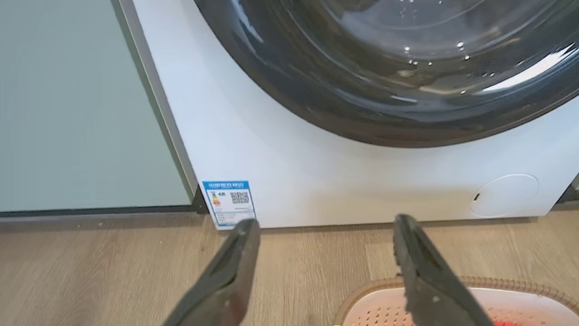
**I need to know which is nearer the camera, the surface at 552,235 or the basket at 552,298. Use a full sentence.**
In this photo, of the surface at 552,235 and the basket at 552,298, the one closer to the camera is the basket at 552,298.

**I need to know which is nearer the camera, the surface at 280,53 or the surface at 325,210. Use a full sentence.**
In this photo, of the surface at 280,53 and the surface at 325,210, the one closer to the camera is the surface at 280,53.

**I need to know which is nearer the camera, the dark round door at 434,42 or the surface at 157,230. Use a full sentence.**
In this photo, of the dark round door at 434,42 and the surface at 157,230, the one closer to the camera is the dark round door at 434,42.

**I need to know which is nearer the camera, the surface at 292,241 or the surface at 414,33. Use a full sentence.**
In this photo, of the surface at 292,241 and the surface at 414,33, the one closer to the camera is the surface at 414,33.

**In this picture, how far from the camera is the surface at 155,62? In inches, please. No need to be exact. Use a full sentence.**
The surface at 155,62 is at a depth of 15 inches.

